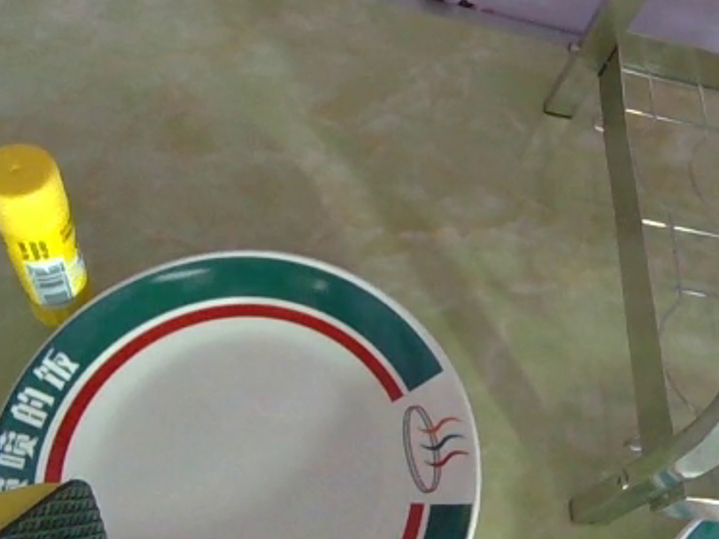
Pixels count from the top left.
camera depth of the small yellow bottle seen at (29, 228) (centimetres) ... 29.8
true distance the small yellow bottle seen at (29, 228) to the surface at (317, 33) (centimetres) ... 25.6
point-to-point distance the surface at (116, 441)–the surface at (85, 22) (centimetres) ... 25.9
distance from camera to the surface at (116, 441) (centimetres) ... 34.2
